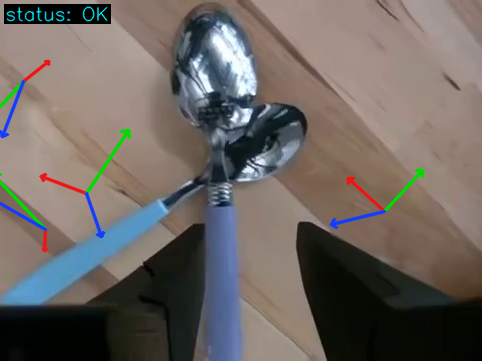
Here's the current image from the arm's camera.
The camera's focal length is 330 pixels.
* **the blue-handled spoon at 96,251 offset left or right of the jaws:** left: 7.0 centimetres
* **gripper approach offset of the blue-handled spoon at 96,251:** 3.6 centimetres
